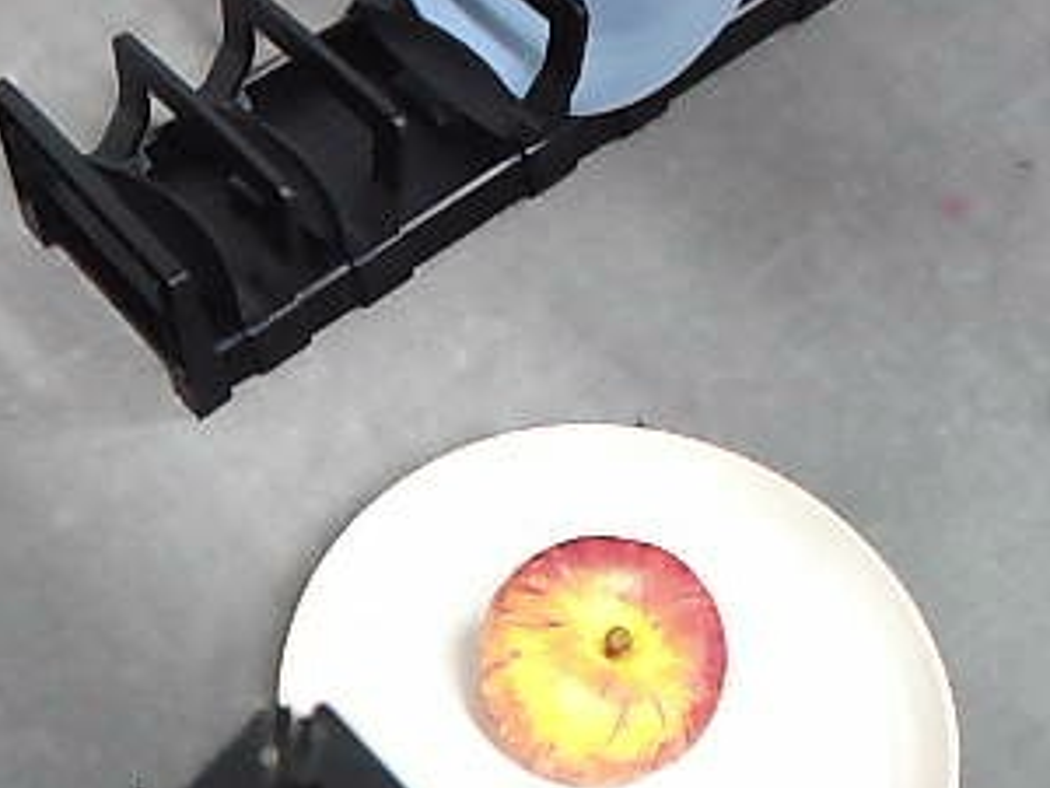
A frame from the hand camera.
The apple seen at x=600, y=642 is approximately 0.07 meters in width.
Between the apple seen at x=600, y=642 and the black rack seen at x=236, y=278, the one that comes first in depth is the apple.
As the crow flies, the black rack seen at x=236, y=278 to the apple seen at x=600, y=642 is 0.20 meters.
